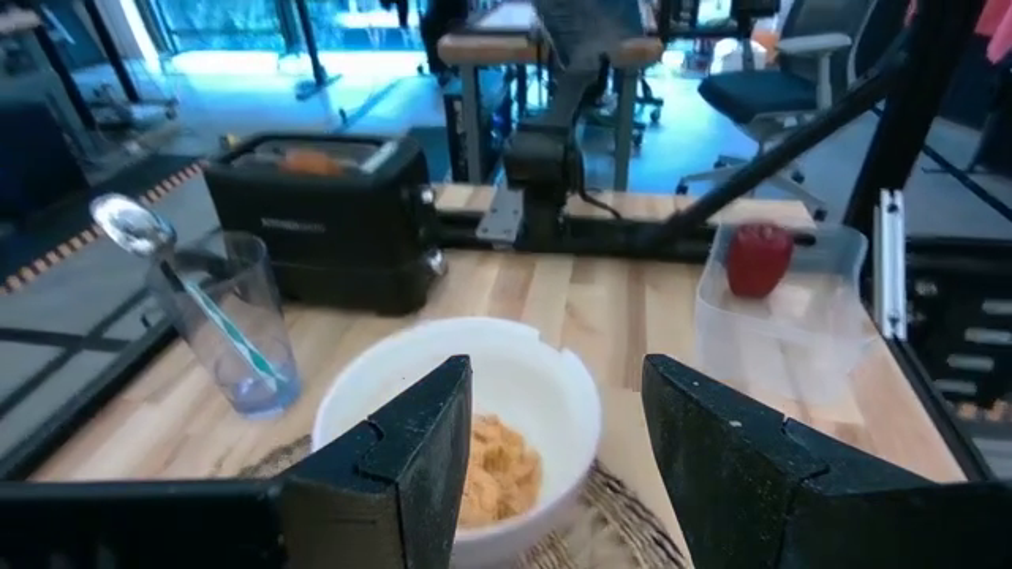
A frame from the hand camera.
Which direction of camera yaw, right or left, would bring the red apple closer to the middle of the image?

Right

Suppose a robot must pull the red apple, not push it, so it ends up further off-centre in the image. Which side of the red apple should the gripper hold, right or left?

Right

